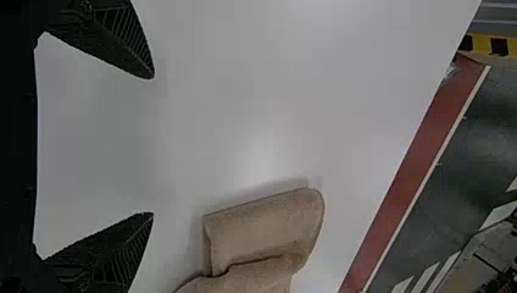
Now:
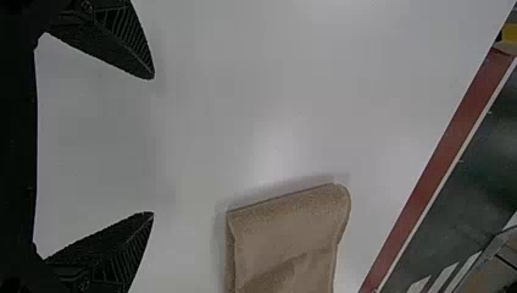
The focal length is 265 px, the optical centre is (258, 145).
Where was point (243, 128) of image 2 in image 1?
[217, 135]
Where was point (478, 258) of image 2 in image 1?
[457, 257]
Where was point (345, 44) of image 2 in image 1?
[314, 55]
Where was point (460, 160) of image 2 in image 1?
[439, 162]
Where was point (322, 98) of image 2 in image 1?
[294, 106]
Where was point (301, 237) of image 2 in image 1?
[277, 239]
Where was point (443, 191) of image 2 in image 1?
[423, 192]
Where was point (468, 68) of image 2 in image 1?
[433, 78]
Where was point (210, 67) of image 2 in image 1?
[183, 77]
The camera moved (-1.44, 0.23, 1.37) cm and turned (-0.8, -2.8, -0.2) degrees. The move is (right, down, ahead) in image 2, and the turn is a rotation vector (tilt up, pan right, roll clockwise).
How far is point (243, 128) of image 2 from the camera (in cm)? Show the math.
In image 1: (217, 135)
Lens distortion: small
With the camera's turn undone = (217, 135) rotated by (0.8, 2.8, 0.2) degrees = (230, 131)
Shift in x = 230 - 243 = -13 px
Pixels from centre = 230 - 258 = -28 px
Depth = (focal length · move right - pixels from centre · move ahead) / shift = (265 · (-1.44) - (-28) · 1.37) / (-13) = (-381.6 - (-38.36)) / (-13) = -343.24 / (-13) = 26.4 cm
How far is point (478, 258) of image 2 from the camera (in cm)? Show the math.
In image 1: (457, 257)
Lens distortion: small
With the camera's turn undone = (457, 257) rotated by (0.8, 2.8, 0.2) degrees = (476, 258)
Shift in x = 476 - 478 = -2 px, too small to triangulate
Estimated depth ≈ 521.7 cm
